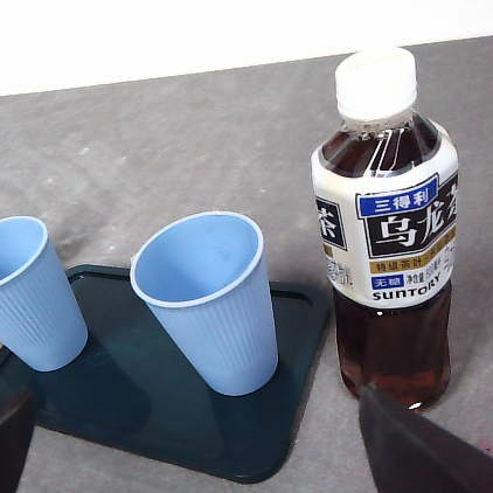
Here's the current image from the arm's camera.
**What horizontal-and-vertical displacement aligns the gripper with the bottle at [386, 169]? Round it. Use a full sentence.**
The planar move that aligns the end effector with the bottle at [386, 169] is 7 cm to the right and 4 cm up.

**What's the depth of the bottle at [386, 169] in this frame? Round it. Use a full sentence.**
The range from the camera to the bottle at [386, 169] is 21 cm.

